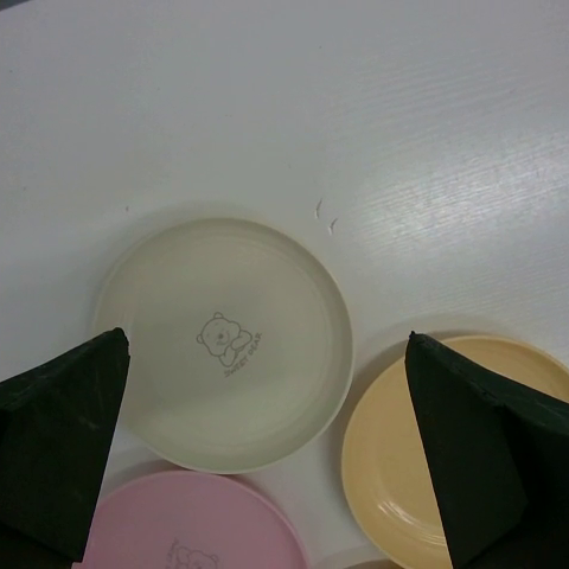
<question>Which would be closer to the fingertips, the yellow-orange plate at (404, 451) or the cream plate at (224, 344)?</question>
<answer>the cream plate</answer>
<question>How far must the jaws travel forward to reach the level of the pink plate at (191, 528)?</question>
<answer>roughly 1.1 centimeters</answer>
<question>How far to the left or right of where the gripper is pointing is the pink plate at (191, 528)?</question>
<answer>left: 7.5 centimeters</answer>
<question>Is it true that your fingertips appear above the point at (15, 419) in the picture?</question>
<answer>yes</answer>
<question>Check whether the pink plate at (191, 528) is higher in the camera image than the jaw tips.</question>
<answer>no</answer>
